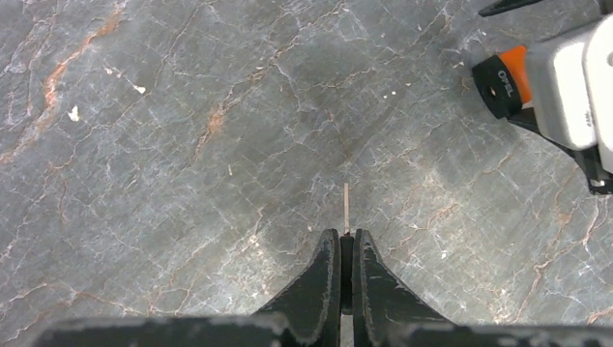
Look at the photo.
Input: How far away from the viewer does the point at [392, 80] sit? Measure in metres.
Output: 0.319
Input: The point at [31, 271] — depth? Measure in metres.
Output: 0.308
Input: I need the actual distance from the point at [392, 80] to the point at [8, 307], not the on-screen one. Measure in metres.
Output: 0.316
Input: I wonder if the point at [236, 296] is further away from the camera than the point at [552, 72].
Output: yes
Input: For this image, determine the depth of the point at [8, 307]. Measure in metres.
Output: 0.307
Input: If I'm looking through this camera, how far away is the point at [131, 306]? Measure in metres.
Output: 0.309
